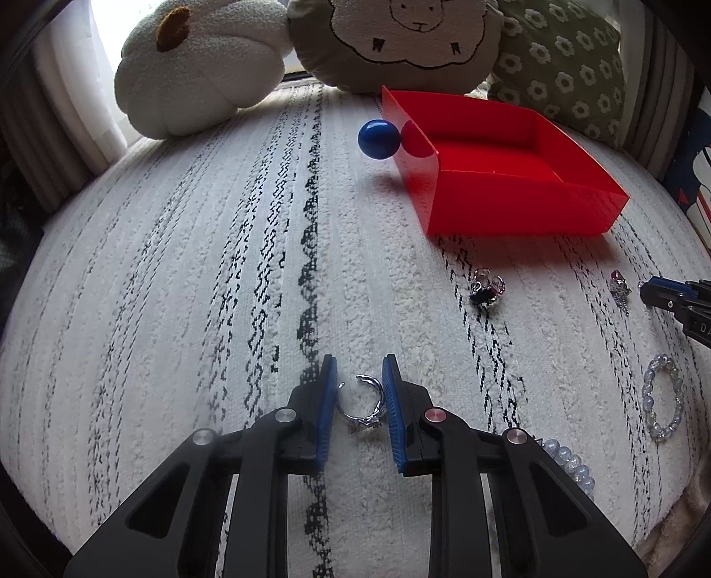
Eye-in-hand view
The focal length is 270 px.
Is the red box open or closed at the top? The red box is open at the top.
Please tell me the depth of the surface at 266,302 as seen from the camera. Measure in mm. 156
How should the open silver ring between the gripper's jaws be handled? Gently, without squeezing it hard
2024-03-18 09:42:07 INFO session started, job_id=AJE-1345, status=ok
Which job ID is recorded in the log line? AJE-1345
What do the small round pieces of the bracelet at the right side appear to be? Pearly or glassy beads
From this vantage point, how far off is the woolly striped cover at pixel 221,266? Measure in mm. 174
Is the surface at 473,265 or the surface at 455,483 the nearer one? surface at 455,483
